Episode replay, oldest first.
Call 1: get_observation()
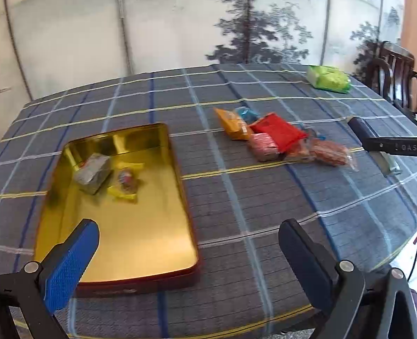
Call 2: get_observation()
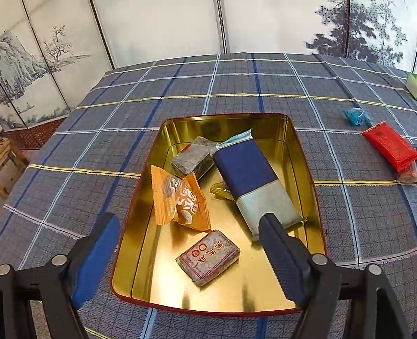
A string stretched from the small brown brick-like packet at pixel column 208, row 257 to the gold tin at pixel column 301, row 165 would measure 13.9 centimeters.
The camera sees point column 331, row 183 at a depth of 24.9 centimeters.
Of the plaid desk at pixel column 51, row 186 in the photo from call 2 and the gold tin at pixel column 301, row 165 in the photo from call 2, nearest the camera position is the gold tin.
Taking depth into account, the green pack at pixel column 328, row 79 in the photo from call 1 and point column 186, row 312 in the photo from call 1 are 67.6 centimeters apart.
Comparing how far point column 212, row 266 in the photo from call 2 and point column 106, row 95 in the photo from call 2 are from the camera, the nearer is point column 212, row 266 in the photo from call 2.
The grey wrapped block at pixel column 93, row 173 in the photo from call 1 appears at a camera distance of 27.6 centimeters.
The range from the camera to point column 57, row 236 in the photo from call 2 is 23.1 centimeters.
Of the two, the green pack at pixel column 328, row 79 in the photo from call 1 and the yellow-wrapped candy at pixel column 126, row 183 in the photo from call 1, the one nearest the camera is the yellow-wrapped candy.
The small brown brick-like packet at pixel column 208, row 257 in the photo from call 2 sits 18.3 centimeters from the camera.
